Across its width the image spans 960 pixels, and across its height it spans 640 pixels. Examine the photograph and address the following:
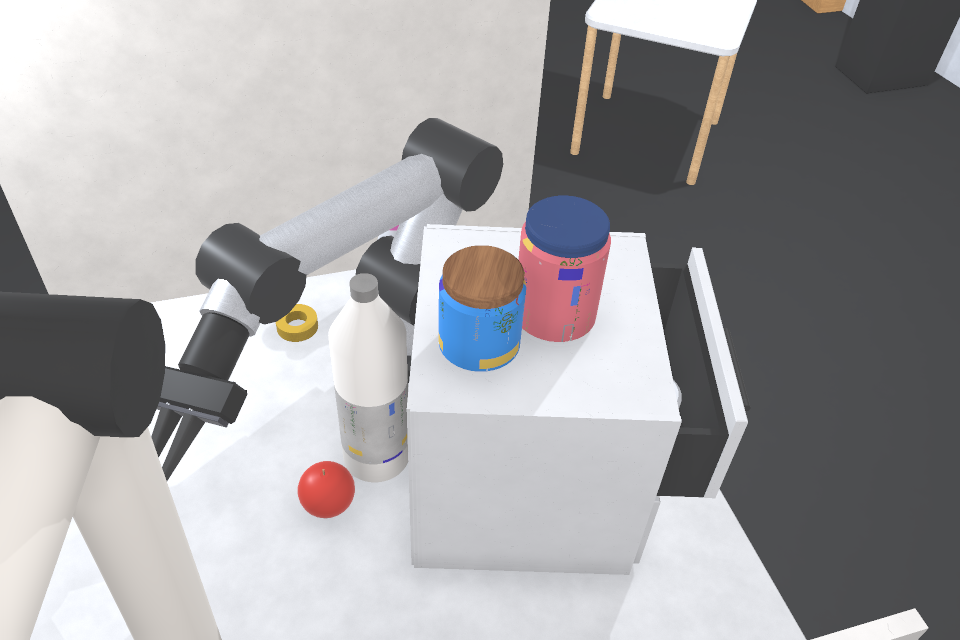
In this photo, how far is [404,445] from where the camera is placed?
107.6 cm

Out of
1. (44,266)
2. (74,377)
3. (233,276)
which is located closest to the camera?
(74,377)

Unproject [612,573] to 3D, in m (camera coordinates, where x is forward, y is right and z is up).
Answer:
(1.014, 0.159, -0.304)

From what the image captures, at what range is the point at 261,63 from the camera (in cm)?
133.9

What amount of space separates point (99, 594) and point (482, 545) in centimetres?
44.3

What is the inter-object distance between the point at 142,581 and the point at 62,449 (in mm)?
176

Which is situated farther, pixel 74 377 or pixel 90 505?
pixel 90 505

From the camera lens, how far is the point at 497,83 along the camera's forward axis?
4.886ft

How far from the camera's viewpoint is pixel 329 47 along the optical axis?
4.438 ft

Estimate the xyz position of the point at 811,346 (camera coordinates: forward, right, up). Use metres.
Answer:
(2.153, 0.845, -0.068)

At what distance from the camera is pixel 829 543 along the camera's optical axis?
1.753m

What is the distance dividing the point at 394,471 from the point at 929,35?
2.783 m

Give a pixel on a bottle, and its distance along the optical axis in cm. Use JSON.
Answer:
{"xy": [370, 383], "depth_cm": 95.3}

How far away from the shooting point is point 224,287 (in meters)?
0.993

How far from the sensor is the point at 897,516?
5.926 feet

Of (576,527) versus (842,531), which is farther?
(842,531)

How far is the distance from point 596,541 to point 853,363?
1.415 metres

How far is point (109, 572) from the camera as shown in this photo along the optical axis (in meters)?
0.569
